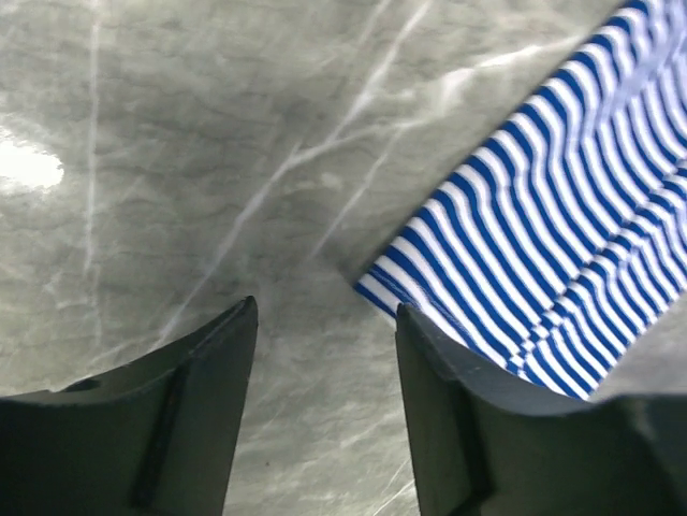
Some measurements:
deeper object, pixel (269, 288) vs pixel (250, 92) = Pixel (269, 288).
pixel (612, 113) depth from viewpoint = 18.6 cm.
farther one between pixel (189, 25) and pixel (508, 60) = Pixel (508, 60).
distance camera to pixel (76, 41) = 10.4 cm.
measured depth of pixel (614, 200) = 20.6 cm.
